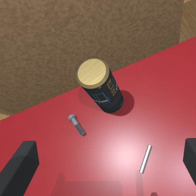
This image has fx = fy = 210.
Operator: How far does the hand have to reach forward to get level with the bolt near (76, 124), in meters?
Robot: approximately 0.28 meters
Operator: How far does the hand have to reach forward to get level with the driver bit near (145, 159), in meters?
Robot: approximately 0.21 meters
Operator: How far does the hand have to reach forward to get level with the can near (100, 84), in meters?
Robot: approximately 0.19 meters
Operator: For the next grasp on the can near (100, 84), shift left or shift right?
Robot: left
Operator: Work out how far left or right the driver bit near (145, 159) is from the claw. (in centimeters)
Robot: 6 centimeters right
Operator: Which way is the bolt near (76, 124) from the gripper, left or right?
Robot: left
